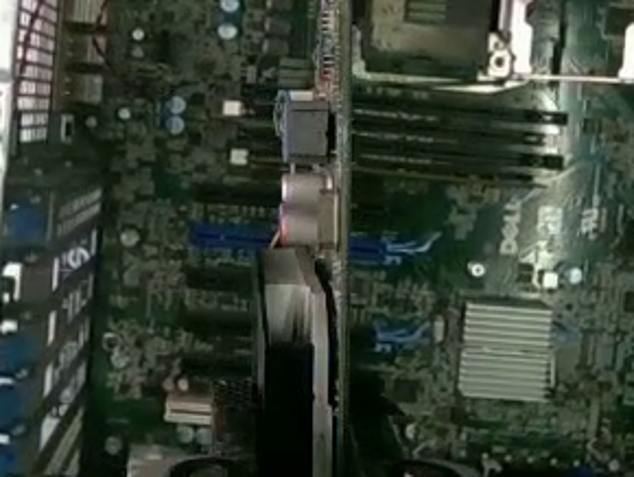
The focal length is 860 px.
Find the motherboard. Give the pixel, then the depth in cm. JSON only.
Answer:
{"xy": [547, 268], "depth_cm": 42.0}

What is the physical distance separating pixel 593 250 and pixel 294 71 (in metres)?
0.166

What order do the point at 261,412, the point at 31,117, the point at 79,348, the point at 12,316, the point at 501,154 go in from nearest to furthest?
1. the point at 261,412
2. the point at 12,316
3. the point at 31,117
4. the point at 79,348
5. the point at 501,154

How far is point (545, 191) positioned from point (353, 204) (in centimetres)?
9.1

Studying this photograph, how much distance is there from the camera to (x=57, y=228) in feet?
1.013

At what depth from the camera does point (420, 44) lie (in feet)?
1.310

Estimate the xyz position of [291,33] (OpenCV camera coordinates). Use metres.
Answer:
(-0.012, -0.095, 0.395)

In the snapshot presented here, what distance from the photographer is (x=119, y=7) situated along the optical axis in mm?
387

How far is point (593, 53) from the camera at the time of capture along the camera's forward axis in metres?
0.406

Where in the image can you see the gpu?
(300, 268)

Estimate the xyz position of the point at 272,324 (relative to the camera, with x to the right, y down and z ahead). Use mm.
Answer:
(-7, 14, 143)

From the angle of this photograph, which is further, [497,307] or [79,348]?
[497,307]

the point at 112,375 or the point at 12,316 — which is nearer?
the point at 12,316

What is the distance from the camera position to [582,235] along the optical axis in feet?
1.376

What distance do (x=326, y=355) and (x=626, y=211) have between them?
31.9cm

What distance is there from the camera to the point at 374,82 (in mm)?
401

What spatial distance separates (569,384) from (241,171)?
18.7cm

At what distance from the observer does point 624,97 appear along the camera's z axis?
412mm

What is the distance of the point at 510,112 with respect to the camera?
407 mm
